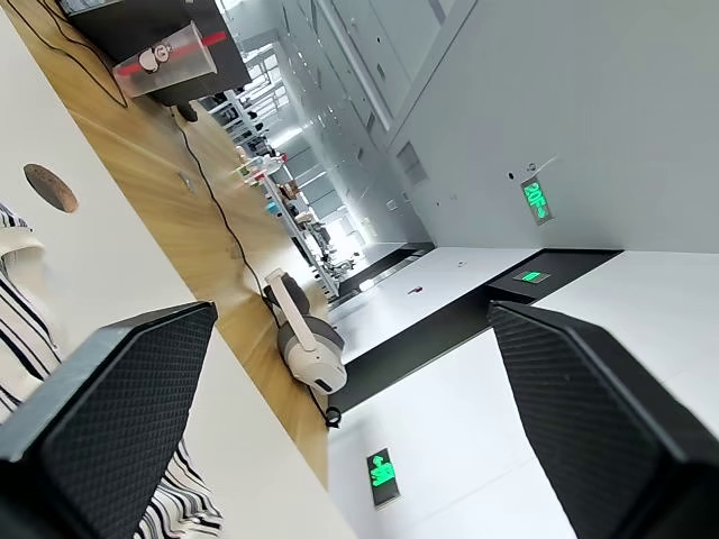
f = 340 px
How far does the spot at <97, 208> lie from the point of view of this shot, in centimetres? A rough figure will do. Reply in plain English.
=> Measured from the camera, the spot at <97, 208> is 35 centimetres away.
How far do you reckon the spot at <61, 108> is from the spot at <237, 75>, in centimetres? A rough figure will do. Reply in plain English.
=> The vector from the spot at <61, 108> to the spot at <237, 75> has a length of 49 centimetres.
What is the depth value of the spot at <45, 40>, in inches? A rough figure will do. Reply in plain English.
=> Relative to the camera, the spot at <45, 40> sits at a depth of 17 inches.
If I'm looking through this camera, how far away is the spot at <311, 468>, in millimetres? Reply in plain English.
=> Looking through the camera, the spot at <311, 468> is about 494 millimetres away.
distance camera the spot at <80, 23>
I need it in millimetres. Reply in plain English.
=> The camera is separated from the spot at <80, 23> by 561 millimetres.
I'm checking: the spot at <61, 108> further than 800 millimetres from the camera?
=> No
